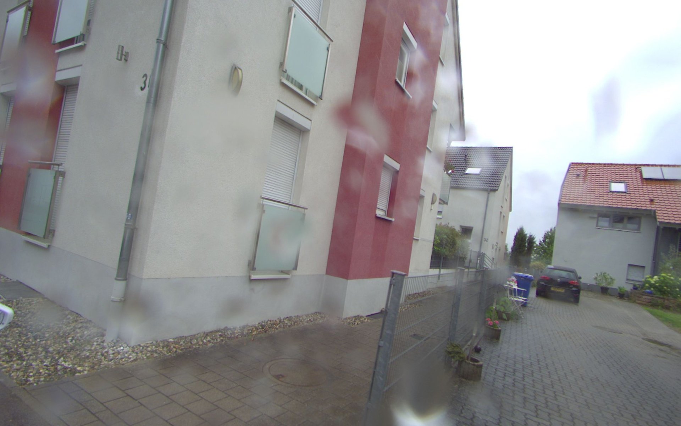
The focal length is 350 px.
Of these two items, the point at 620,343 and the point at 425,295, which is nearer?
the point at 620,343

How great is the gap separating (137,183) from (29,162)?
346 cm

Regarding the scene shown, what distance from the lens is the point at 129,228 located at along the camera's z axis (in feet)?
12.4

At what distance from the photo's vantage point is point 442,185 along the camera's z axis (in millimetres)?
12933

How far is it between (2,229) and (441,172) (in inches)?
461

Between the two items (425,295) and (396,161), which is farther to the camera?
(425,295)

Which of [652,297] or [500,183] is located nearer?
[652,297]

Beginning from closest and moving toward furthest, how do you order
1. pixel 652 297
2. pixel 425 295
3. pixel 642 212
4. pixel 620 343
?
pixel 620 343
pixel 425 295
pixel 652 297
pixel 642 212

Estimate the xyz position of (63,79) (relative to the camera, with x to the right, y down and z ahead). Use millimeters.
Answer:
(-4282, -2109, 5379)

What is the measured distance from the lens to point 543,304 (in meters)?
14.2

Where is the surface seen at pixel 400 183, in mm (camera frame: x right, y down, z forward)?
(1368, -870, 8186)

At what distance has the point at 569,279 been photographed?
15705 millimetres

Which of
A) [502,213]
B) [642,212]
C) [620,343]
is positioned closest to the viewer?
[620,343]

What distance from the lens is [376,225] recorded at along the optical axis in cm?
734

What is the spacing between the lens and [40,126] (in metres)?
5.64

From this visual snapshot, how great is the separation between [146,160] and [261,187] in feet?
5.17

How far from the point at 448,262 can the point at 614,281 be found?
1578 cm

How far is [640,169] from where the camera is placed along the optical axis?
27.1 meters

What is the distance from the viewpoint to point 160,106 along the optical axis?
3900 millimetres

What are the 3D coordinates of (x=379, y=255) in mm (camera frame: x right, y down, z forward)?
(825, 686, 7654)

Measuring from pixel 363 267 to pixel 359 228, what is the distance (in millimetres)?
879

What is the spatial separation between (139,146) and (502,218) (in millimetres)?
28357

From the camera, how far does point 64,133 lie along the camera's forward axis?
551 cm
